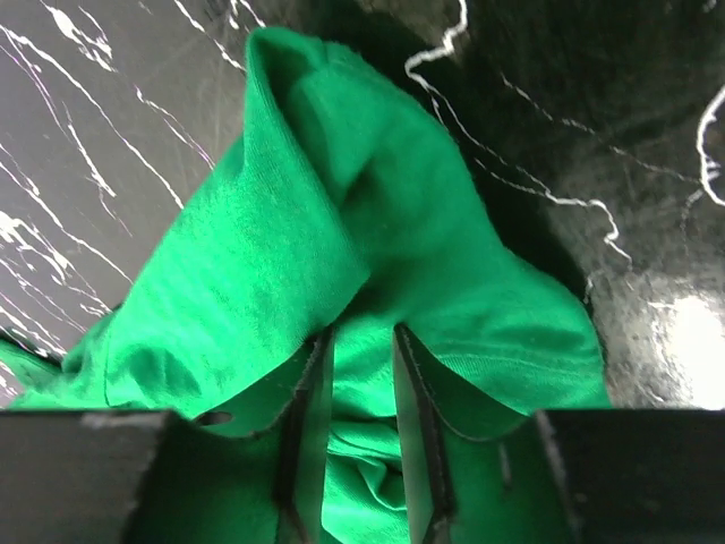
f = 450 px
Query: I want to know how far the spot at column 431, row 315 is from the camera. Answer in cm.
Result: About 13.1 cm
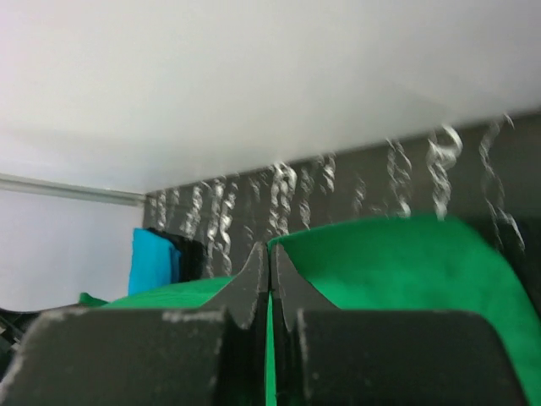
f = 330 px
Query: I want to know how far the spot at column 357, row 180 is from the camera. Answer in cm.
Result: About 37.1 cm
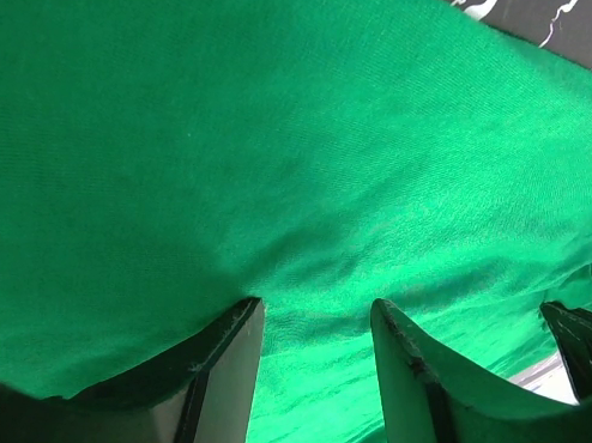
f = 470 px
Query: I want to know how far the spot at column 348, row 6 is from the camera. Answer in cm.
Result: About 9.5 cm
